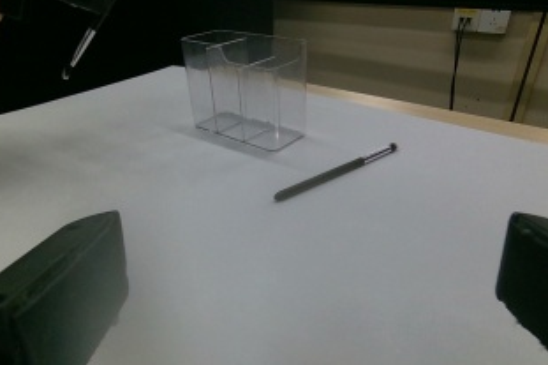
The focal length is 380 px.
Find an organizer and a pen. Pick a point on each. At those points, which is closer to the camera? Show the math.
Organizer: pixel (244, 66), depth ~ 36.1 cm
Pen: pixel (288, 193), depth ~ 32.1 cm
Comparison: 32.1 < 36.1
Answer: pen
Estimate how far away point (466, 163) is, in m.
0.360
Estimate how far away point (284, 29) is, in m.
1.695
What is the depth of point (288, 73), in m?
0.365
